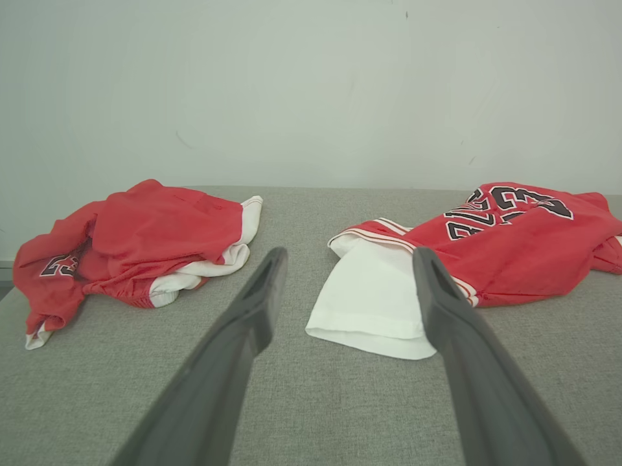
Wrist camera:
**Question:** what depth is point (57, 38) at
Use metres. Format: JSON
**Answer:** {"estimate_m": 0.508}

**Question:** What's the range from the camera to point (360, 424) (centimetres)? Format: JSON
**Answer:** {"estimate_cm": 20.4}

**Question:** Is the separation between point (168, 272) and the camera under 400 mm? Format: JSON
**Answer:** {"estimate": true}

